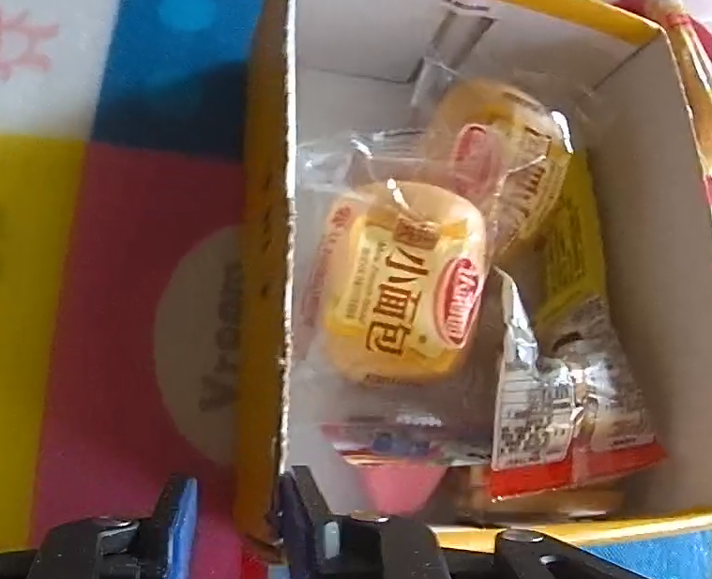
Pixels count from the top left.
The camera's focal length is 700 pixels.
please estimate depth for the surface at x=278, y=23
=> 20.1 cm
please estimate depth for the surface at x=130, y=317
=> 23.2 cm
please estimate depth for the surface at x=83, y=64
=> 25.3 cm
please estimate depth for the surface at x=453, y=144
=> 23.6 cm
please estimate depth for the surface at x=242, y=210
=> 25.4 cm
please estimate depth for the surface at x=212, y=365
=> 23.7 cm
